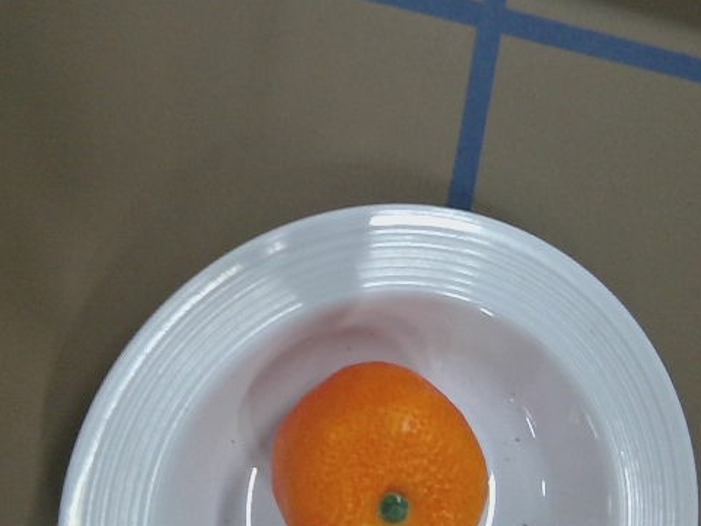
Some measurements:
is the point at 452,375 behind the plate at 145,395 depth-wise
yes
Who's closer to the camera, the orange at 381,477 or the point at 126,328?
the orange at 381,477
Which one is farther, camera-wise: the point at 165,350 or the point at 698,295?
the point at 698,295
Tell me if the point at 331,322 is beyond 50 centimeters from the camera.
no
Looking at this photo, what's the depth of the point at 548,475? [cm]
26.5 centimeters
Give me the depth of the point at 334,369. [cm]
24.6 centimeters
